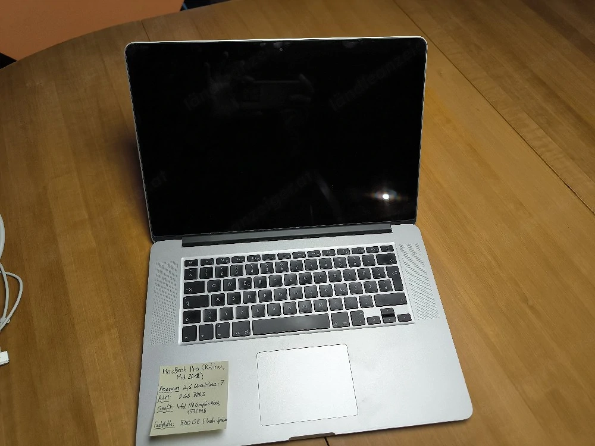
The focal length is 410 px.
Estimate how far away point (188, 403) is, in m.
0.435
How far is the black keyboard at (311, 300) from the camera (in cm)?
51.5
